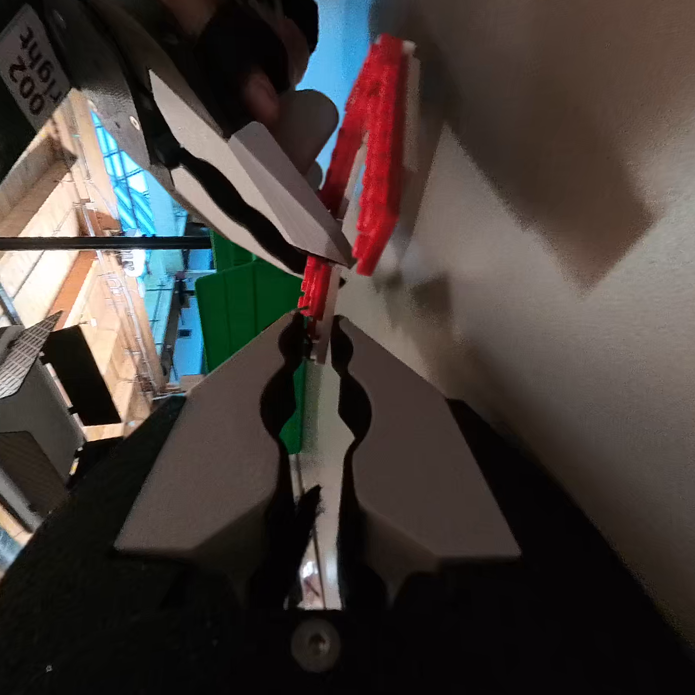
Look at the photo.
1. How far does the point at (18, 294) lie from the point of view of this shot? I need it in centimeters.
418.7 cm or so.
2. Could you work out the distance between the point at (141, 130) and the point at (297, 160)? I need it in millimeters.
Roughly 77 mm.
